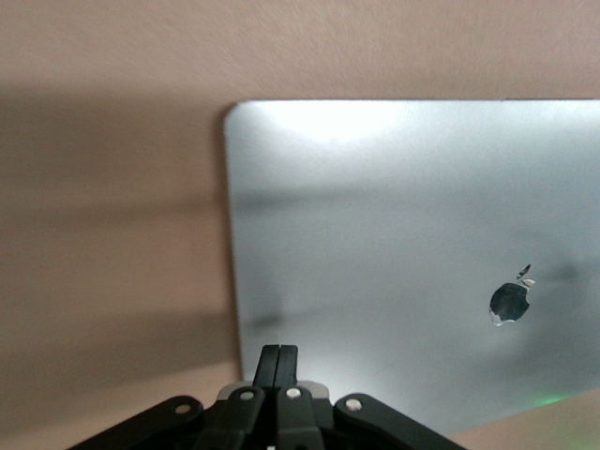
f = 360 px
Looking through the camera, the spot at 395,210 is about 166 mm away.
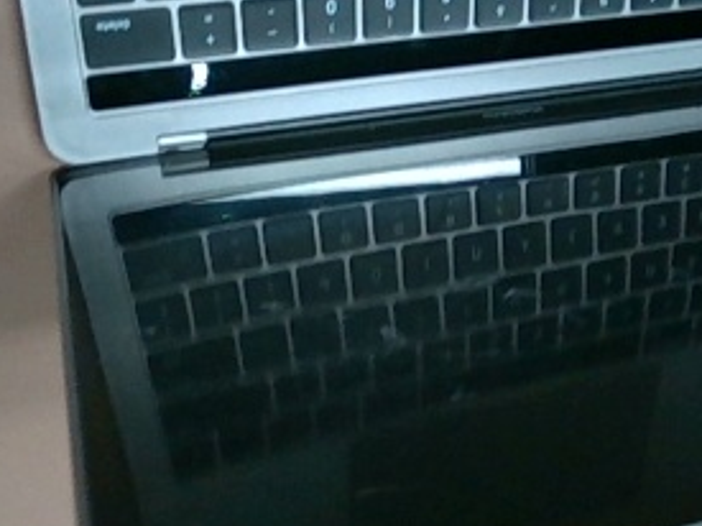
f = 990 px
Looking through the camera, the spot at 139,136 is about 299 mm away.
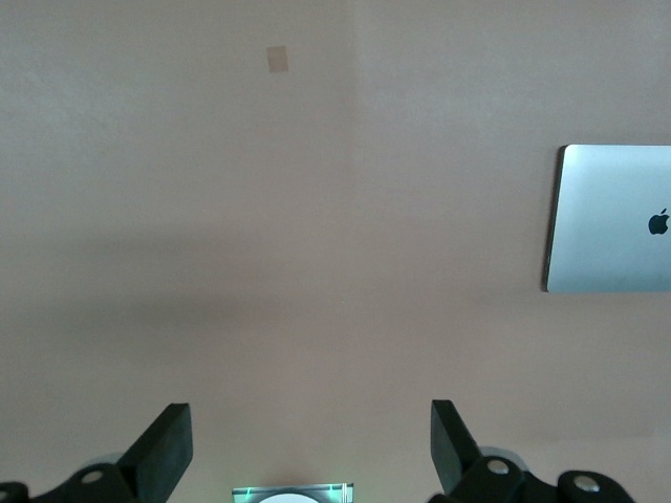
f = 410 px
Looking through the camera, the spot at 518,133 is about 543 mm away.
